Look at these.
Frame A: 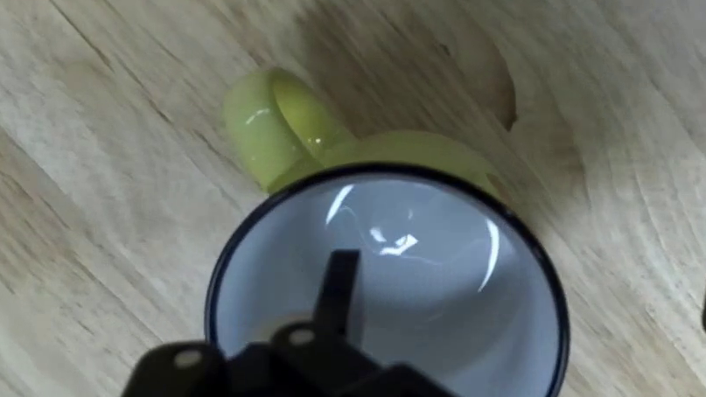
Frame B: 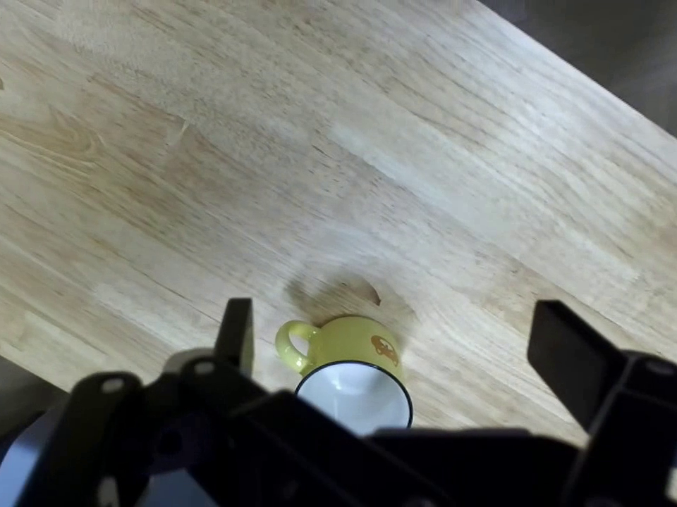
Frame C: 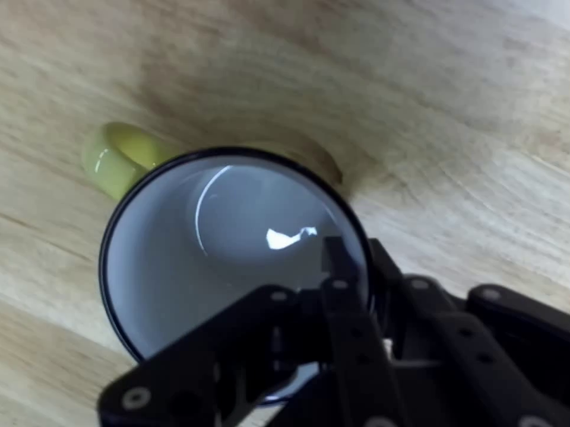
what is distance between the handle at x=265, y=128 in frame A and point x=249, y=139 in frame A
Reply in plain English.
It's about 5 mm.

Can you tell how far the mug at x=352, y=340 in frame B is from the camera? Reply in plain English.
424 mm or so.

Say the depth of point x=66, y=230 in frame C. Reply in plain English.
247 mm or so.

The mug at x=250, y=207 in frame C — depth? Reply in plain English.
Estimated at 208 mm.

